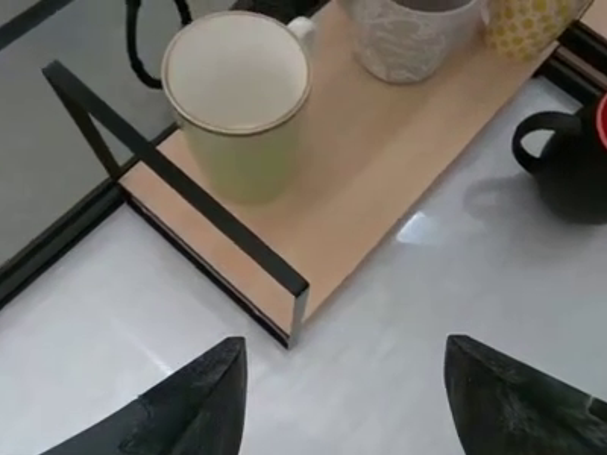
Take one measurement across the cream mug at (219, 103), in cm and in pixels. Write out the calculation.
Actual size ≈ 8.6 cm
Endpoints: (167, 98), (299, 113)
Size in the image = √((299 − 167)² + (113 − 98)²) = 133 px
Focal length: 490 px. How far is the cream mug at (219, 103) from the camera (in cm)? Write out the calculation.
Distance = focal length × actual size / size in the image = 490 × 8.6 / 133 = 31.7 cm
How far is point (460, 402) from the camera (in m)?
0.098
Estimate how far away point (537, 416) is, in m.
0.072
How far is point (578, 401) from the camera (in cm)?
7.4
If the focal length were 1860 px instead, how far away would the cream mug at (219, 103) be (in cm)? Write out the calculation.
Distance = focal length × actual size / size in the image = 1860 × 8.6 / 133 = 120.3 cm
